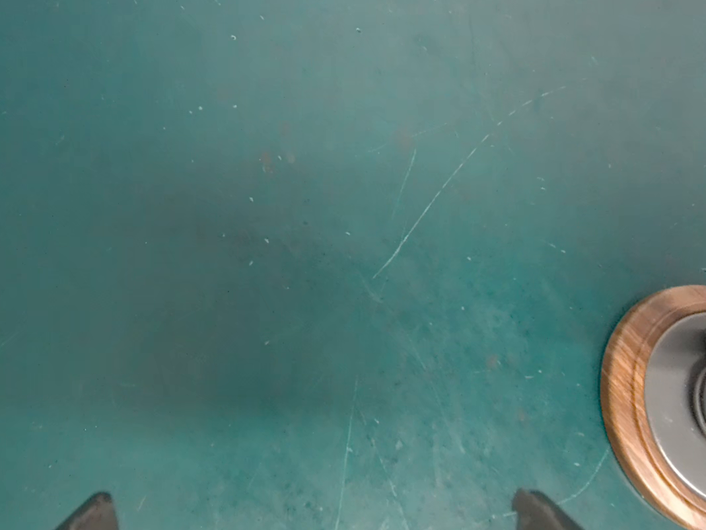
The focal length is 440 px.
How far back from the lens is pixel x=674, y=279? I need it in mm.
208 millimetres
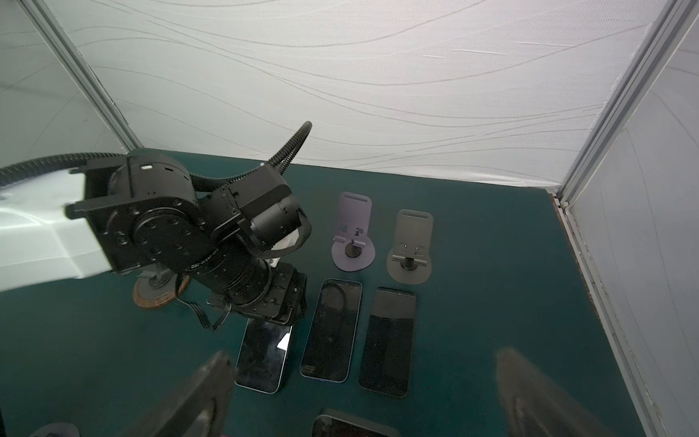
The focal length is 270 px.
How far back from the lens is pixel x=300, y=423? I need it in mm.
357 millimetres
